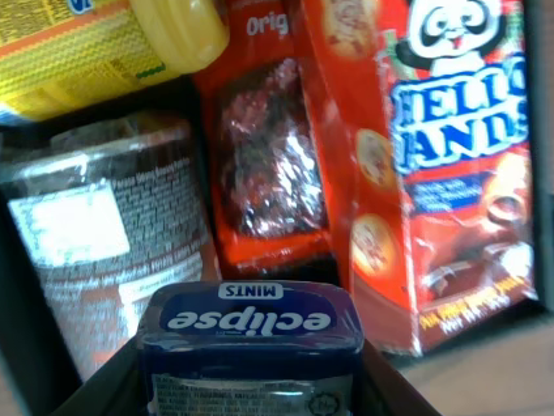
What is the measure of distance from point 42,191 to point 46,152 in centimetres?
1.3

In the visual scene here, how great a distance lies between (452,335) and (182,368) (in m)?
0.115

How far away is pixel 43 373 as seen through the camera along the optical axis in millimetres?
147

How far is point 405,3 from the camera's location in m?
0.117

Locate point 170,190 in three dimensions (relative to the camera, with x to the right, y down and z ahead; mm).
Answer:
(-38, -6, 147)

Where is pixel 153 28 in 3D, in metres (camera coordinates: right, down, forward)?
(-0.036, -0.053, 0.121)

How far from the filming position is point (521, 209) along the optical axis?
0.148 meters

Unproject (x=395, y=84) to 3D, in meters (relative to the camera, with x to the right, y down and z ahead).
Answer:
(0.033, -0.035, 0.121)

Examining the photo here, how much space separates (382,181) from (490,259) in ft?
0.169

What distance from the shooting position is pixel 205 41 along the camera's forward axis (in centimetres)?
13.0

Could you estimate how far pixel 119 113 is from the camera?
0.520 feet

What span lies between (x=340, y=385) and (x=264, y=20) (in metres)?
0.131

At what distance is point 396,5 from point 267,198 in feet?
0.290

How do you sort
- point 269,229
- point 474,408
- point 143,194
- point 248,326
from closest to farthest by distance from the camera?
point 248,326 → point 143,194 → point 269,229 → point 474,408

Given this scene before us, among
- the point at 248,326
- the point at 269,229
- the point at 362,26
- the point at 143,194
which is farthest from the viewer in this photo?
the point at 269,229

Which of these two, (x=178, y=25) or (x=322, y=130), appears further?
(x=322, y=130)

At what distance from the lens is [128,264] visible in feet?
0.462

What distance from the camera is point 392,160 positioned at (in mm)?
127

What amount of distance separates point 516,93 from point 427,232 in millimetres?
50

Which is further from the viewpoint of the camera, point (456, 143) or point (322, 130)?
point (322, 130)

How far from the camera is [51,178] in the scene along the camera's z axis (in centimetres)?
12.9

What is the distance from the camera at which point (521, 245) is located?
15.4 cm
